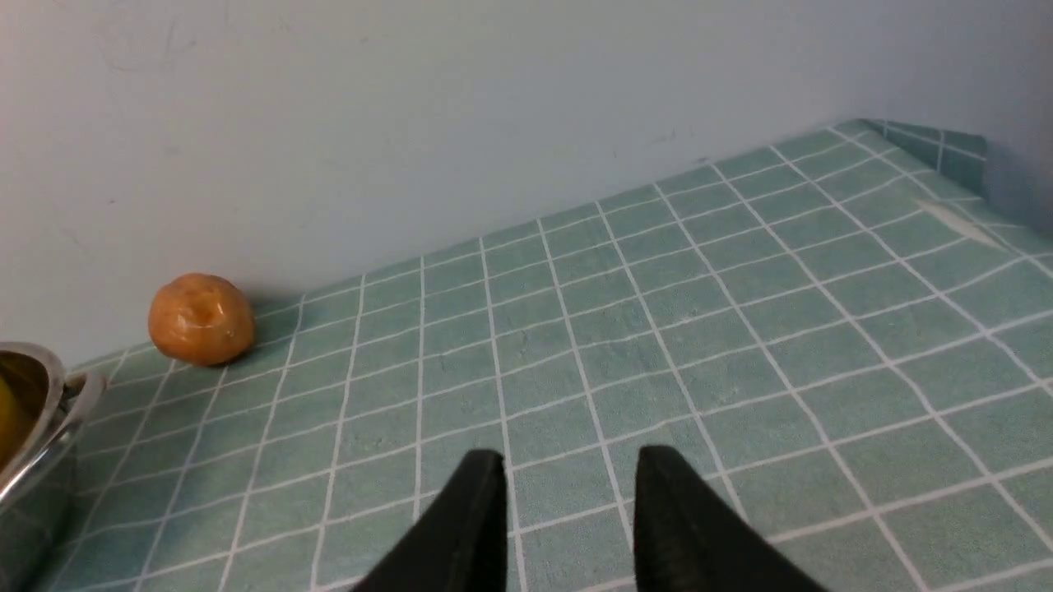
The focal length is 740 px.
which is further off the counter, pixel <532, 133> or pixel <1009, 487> Pixel <532, 133>.
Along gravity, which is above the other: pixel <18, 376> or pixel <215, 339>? Pixel <18, 376>.
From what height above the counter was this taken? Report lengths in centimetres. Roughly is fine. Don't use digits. Twenty-six centimetres.
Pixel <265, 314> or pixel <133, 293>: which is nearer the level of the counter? Pixel <265, 314>.
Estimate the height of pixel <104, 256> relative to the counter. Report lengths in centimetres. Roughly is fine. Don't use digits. Eight centimetres.
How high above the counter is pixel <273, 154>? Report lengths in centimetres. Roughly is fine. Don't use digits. Eleven centimetres.
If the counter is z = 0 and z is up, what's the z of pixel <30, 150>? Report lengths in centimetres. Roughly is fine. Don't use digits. Sixteen centimetres.
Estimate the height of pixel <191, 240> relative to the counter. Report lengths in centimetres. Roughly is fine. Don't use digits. Seven centimetres.
